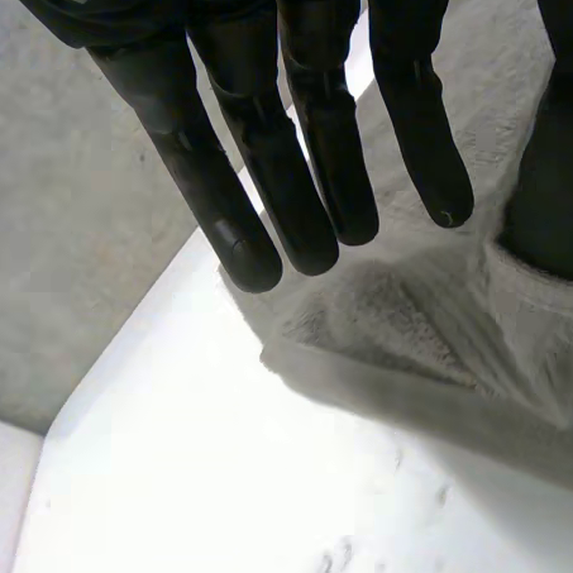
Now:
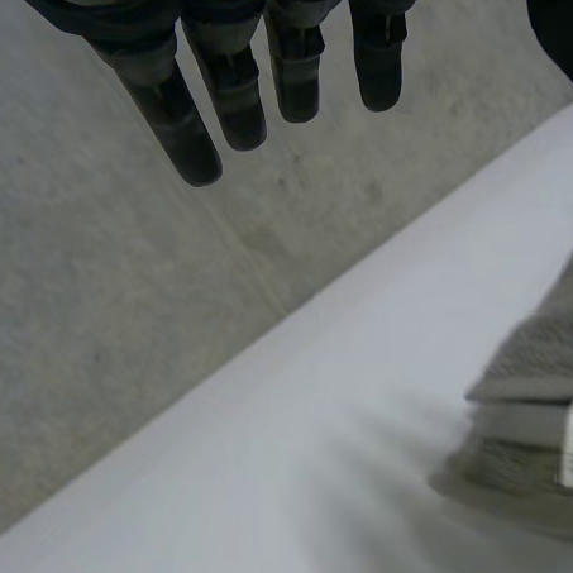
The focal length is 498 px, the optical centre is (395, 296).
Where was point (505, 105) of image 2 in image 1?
out of view
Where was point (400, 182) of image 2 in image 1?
out of view
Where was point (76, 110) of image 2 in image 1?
out of view
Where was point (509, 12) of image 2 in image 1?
out of view
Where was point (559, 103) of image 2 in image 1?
out of view
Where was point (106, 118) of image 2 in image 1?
out of view
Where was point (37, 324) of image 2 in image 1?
[77, 133]
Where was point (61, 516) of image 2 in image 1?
[166, 294]
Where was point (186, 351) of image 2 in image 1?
[221, 137]
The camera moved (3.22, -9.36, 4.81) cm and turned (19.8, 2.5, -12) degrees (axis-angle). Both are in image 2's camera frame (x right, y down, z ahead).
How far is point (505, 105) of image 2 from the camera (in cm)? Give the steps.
Same point in image 1: out of view, so can't triangulate
Estimated depth ≈ 84.7 cm
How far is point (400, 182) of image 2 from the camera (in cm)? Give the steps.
Same point in image 1: out of view, so can't triangulate
Estimated depth ≈ 75.6 cm
